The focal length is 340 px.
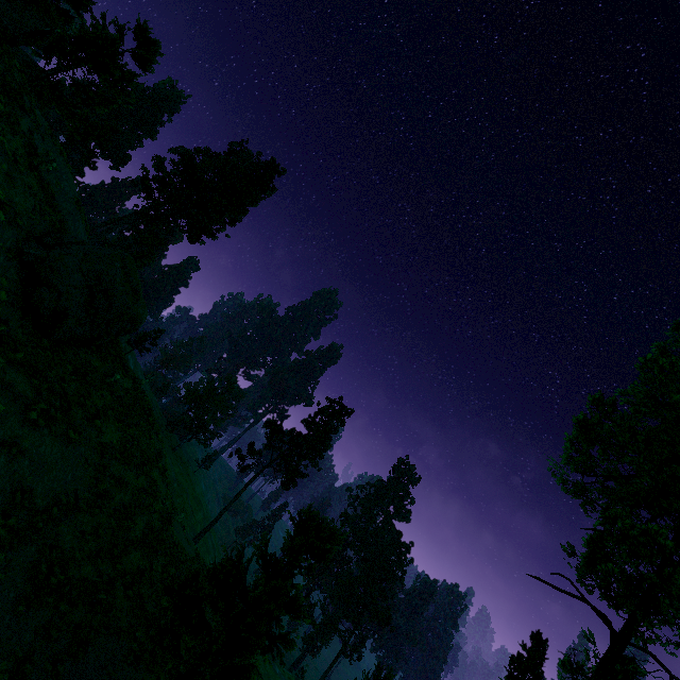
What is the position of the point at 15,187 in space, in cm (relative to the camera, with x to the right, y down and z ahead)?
(-1058, -497, 1109)

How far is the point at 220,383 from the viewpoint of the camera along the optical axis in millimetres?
62094

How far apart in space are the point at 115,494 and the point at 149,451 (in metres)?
2.92

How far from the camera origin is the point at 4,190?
10.7 meters

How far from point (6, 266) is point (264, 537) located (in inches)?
481

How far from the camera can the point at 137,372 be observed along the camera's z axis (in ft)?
123

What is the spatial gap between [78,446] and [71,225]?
10.4 m

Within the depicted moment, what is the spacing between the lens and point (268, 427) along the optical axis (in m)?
44.2

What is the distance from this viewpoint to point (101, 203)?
78625 millimetres

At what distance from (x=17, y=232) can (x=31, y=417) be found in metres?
6.15

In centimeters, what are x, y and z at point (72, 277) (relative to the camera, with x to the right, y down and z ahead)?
(-965, -224, 1227)

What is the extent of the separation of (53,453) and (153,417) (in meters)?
7.06

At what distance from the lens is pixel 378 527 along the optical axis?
65688mm

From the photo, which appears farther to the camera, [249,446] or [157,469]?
[249,446]

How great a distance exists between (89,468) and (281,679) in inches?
1353

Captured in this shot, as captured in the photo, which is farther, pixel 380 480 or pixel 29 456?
pixel 380 480

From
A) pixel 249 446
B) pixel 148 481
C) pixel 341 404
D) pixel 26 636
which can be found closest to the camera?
pixel 26 636

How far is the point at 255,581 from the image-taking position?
1156 centimetres

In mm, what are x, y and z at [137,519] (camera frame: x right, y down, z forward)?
(-8558, 7569, 14375)

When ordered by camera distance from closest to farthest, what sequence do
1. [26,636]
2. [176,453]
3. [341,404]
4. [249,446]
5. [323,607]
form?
1. [26,636]
2. [249,446]
3. [341,404]
4. [176,453]
5. [323,607]

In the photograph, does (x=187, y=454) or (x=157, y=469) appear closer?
(x=157, y=469)

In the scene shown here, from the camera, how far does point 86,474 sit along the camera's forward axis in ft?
40.0

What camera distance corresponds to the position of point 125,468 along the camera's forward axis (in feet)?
46.2
